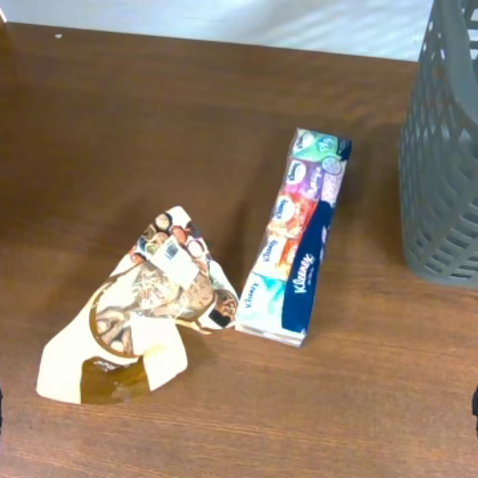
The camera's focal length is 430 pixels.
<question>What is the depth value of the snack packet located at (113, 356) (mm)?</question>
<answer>423</answer>
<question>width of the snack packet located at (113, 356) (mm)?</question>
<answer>117</answer>
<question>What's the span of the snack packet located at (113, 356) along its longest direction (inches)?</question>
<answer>7.5</answer>
